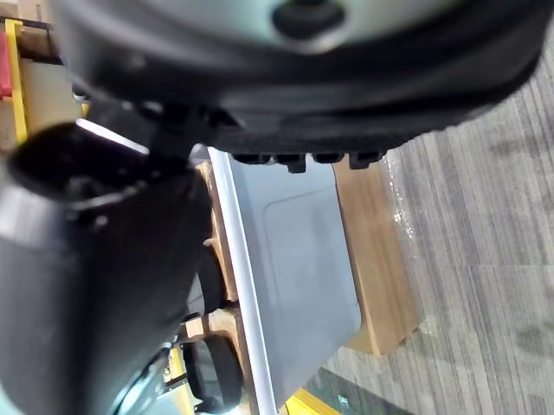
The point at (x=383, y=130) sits 0.060 metres from the camera.
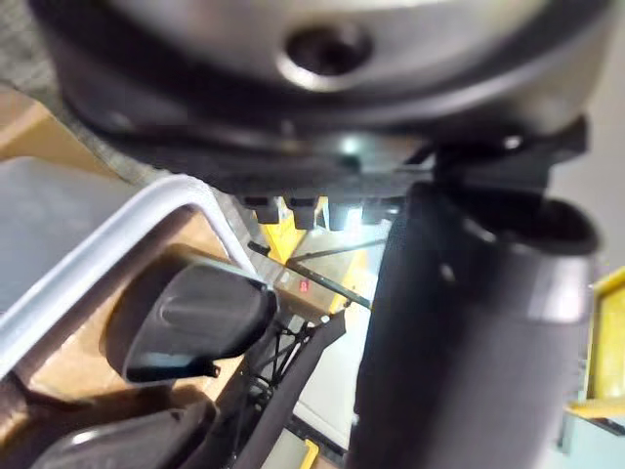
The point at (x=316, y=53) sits 0.042 metres from the camera.
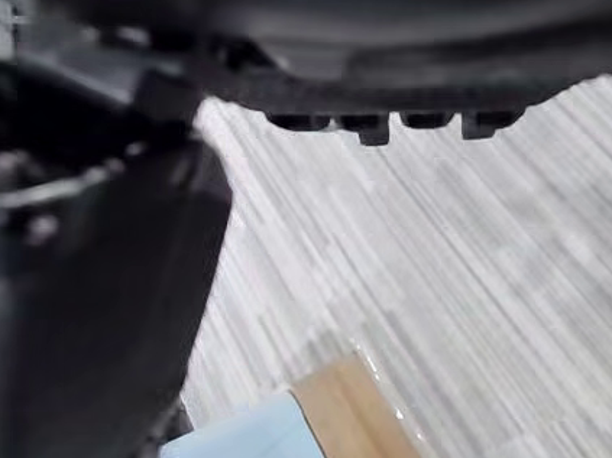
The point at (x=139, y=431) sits 0.070 metres from the camera.
